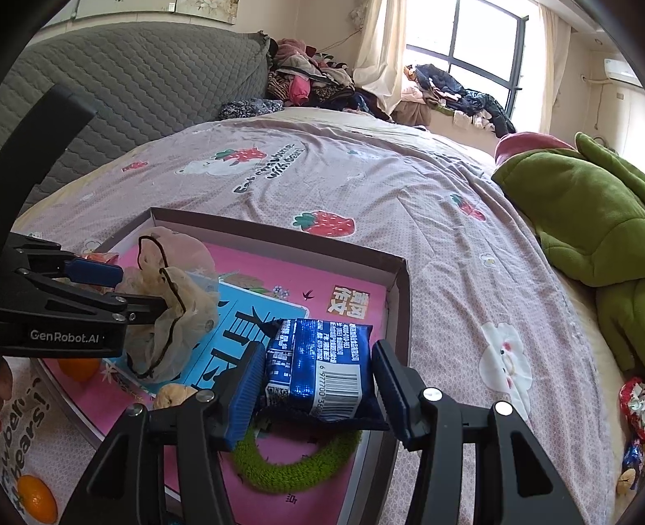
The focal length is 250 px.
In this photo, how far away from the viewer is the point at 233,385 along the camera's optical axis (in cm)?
7.8

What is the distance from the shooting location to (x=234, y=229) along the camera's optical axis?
0.241 metres

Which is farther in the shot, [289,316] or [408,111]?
[408,111]

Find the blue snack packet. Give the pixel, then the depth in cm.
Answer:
(323, 368), 10.9 cm

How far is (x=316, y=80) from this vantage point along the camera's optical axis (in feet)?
4.804

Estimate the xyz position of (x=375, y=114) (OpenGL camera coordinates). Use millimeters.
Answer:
(436, 1227, -1798)

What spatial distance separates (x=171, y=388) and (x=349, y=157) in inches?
20.17

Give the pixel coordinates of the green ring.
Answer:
(289, 463)

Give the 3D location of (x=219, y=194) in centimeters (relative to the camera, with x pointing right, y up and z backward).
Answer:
(-15.1, 10.2, -34.0)

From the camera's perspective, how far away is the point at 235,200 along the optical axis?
12.89 inches

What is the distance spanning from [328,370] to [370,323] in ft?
0.285

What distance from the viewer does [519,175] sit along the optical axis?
0.442 meters

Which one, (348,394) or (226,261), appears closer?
(348,394)

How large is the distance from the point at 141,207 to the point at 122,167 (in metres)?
0.292

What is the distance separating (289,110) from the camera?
122.1cm

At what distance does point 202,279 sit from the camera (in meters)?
0.150

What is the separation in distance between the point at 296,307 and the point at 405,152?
57.1 cm

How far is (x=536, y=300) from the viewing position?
9.01 inches
